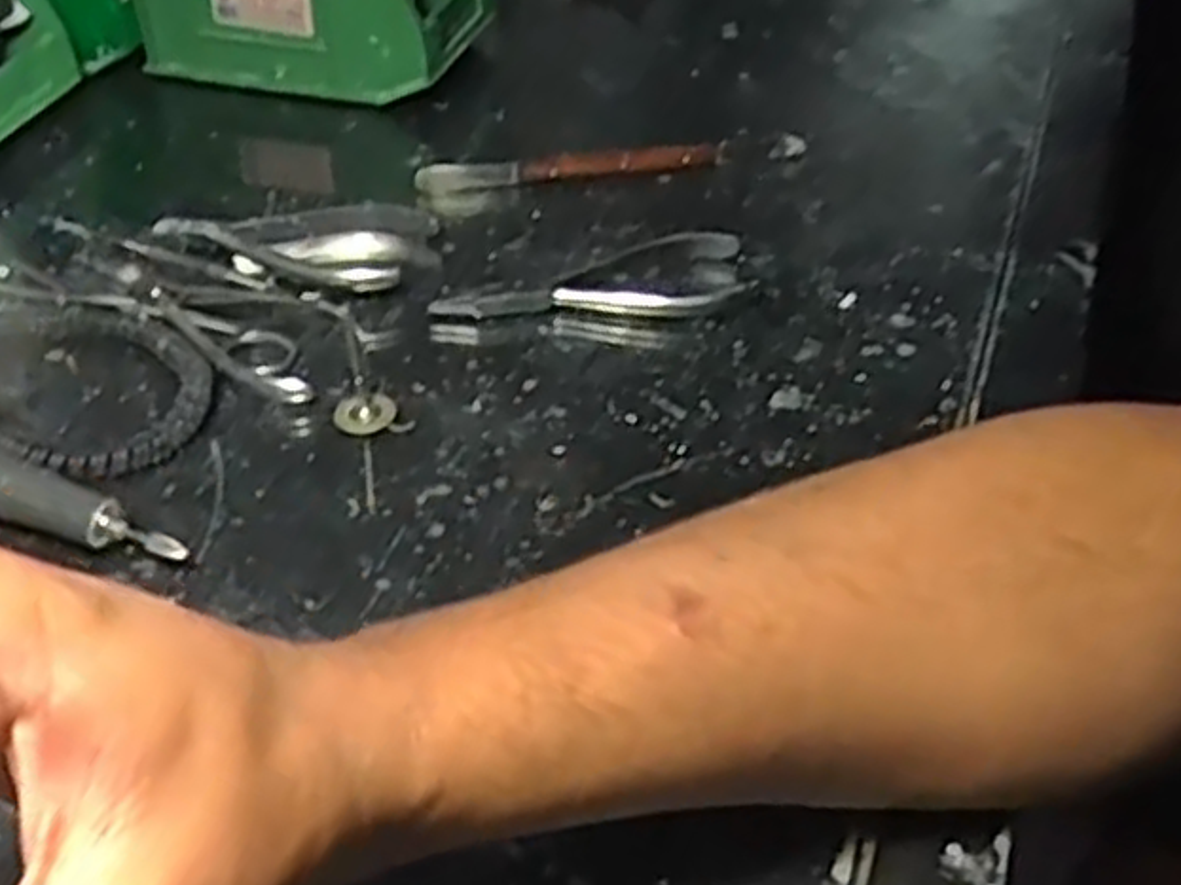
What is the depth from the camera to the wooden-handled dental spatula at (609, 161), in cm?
55.5
